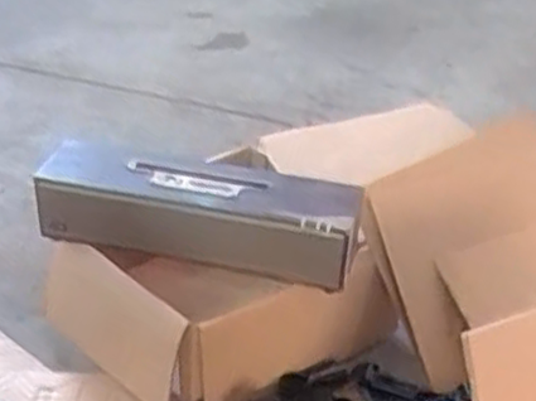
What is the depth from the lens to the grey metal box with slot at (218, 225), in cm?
105.0
